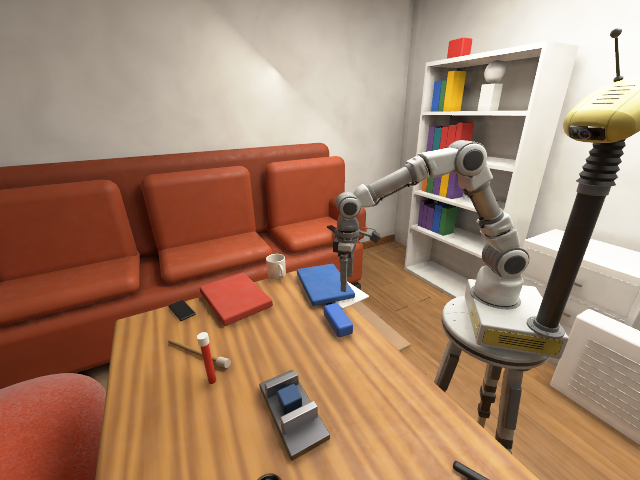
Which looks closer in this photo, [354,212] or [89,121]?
[354,212]

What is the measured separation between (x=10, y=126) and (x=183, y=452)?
221.2 centimetres

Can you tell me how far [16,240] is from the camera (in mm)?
1684

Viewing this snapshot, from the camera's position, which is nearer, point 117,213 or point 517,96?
point 117,213

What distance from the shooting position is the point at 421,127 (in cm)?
247.4

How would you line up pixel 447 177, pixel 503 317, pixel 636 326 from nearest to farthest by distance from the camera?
1. pixel 503 317
2. pixel 636 326
3. pixel 447 177

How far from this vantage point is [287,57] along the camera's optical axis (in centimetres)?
239.6

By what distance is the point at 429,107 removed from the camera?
8.014ft

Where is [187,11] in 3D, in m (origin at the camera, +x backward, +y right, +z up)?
(-1.999, -0.881, 1.519)

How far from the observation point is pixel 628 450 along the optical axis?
1403mm

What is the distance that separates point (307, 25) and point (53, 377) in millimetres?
2766

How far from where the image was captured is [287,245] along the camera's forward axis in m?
2.217

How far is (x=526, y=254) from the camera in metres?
0.901

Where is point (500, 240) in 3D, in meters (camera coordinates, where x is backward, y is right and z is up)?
(-0.884, 0.531, -0.001)

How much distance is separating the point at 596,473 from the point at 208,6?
3350mm

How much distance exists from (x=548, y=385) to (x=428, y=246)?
154.1 centimetres

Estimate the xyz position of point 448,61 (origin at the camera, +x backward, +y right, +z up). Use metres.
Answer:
(-2.136, 0.913, 1.268)

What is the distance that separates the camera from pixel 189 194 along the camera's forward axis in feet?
6.685

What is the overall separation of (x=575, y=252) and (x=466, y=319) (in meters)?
0.400

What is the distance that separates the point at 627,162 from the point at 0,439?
10.330ft

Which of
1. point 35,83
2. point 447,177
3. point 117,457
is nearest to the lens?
point 117,457

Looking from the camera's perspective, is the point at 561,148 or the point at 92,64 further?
the point at 561,148

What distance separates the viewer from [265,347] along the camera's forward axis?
97.9 cm
